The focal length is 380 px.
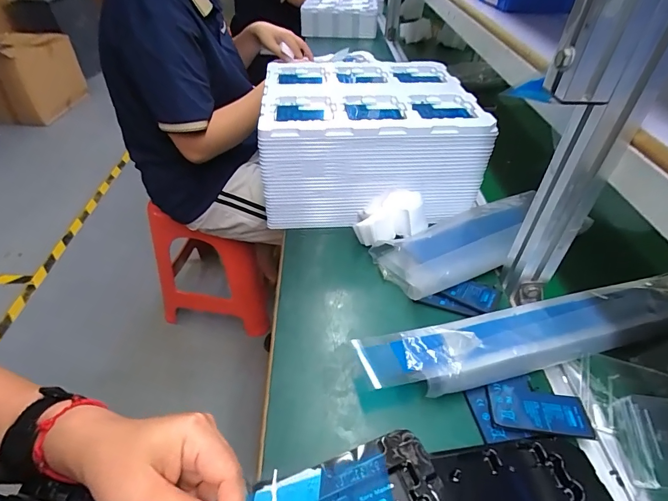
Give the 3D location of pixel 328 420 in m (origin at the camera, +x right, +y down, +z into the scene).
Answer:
(-0.005, 0.164, 0.364)

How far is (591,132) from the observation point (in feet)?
1.111

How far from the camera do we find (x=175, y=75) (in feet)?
2.141

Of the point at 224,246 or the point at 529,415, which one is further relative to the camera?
the point at 224,246

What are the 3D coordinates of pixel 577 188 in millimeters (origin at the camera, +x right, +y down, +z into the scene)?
(241, -62, 375)

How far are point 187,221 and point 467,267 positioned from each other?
0.717 metres

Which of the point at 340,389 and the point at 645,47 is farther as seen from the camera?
the point at 340,389

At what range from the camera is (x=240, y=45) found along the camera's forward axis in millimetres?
941

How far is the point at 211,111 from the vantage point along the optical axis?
29.03 inches

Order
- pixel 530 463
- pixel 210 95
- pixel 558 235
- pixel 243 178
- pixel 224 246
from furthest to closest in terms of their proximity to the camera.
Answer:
pixel 224 246 → pixel 243 178 → pixel 210 95 → pixel 530 463 → pixel 558 235

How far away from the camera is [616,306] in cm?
42.9

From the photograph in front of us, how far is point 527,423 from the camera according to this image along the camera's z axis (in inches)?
13.98

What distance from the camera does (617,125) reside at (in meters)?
0.333

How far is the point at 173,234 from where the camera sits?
1.030m

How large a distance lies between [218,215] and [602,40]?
77.8cm

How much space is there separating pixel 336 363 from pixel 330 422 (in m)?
0.064

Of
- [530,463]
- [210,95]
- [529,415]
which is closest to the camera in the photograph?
[529,415]

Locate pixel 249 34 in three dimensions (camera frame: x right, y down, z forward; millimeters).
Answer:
(-202, -516, 902)

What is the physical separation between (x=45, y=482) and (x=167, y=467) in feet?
0.370

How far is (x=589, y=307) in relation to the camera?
432mm

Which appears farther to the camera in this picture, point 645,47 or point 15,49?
point 15,49

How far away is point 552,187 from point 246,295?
1.035 metres

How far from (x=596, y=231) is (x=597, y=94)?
1.701ft
